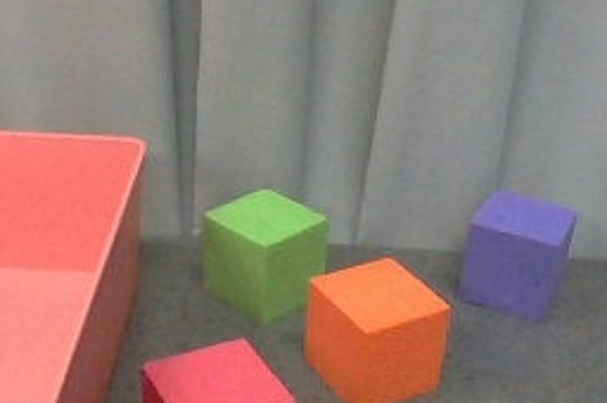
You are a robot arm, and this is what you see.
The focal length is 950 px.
### Would you need to subtract from the purple cube at [520, 235]'s x-coordinate to reach the centre's x?
yes

### Cropping away the half of the image without the purple cube at [520, 235], which half would be kept, left or right?
right

